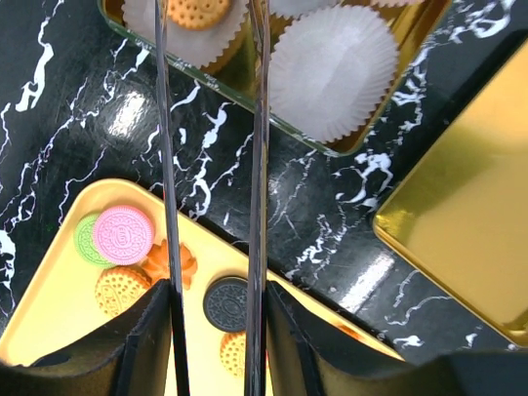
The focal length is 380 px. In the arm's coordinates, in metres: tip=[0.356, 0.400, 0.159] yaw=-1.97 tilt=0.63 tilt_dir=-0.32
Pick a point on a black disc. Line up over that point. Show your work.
Black disc: at (224, 297)
Spot straight below the gripper: (230, 216)
Error right in the picture ≈ -0.004 m
Error up in the picture ≈ -0.062 m
Picture right, in the arm's axes = (cos(yaw), sin(yaw)) = (cos(-1.97), sin(-1.97)) = (-0.389, -0.921)
Picture up, in the arm's axes = (-sin(yaw), cos(yaw)) = (0.921, -0.389)
Move = error right · picture right + error up · picture up = -0.004 · (-0.389, -0.921) + (-0.062) · (0.921, -0.389) = (-0.056, 0.028) m
New position = tip + move = (0.356, 0.400) + (-0.056, 0.028) = (0.300, 0.428) m
Distance to move = √((-0.056)² + 0.028²) = 0.063 m
Lined up already (within 0.02 m)? 0.063 ≥ 0.02, so no
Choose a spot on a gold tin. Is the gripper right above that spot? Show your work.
Gold tin: at (457, 217)
Spot straight below the gripper: (230, 216)
Error right in the picture ≈ 0.169 m
Error up in the picture ≈ 0.000 m
Picture right, in the arm's axes = (cos(yaw), sin(yaw)) = (cos(-1.97), sin(-1.97)) = (-0.389, -0.921)
Picture up, in the arm's axes = (-sin(yaw), cos(yaw)) = (0.921, -0.389)
Move = error right · picture right + error up · picture up = 0.169 · (-0.389, -0.921) + 0.000 · (0.921, -0.389) = (-0.066, -0.156) m
New position = tip + move = (0.356, 0.400) + (-0.066, -0.156) = (0.290, 0.244) m
Distance to move = √((-0.066)² + (-0.156)²) = 0.169 m
Lined up (within 0.02 m)? 0.169 ≥ 0.02, so no
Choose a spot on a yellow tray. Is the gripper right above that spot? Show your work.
Yellow tray: at (58, 311)
Spot straight below the gripper: (230, 216)
Error right in the picture ≈ -0.145 m
Error up in the picture ≈ -0.082 m
Picture right, in the arm's axes = (cos(yaw), sin(yaw)) = (cos(-1.97), sin(-1.97)) = (-0.389, -0.921)
Picture up, in the arm's axes = (-sin(yaw), cos(yaw)) = (0.921, -0.389)
Move = error right · picture right + error up · picture up = -0.145 · (-0.389, -0.921) + (-0.082) · (0.921, -0.389) = (-0.019, 0.165) m
New position = tip + move = (0.356, 0.400) + (-0.019, 0.165) = (0.337, 0.565) m
Distance to move = √((-0.019)² + 0.165²) = 0.166 m
Lined up (within 0.02 m)? 0.166 ≥ 0.02, so no
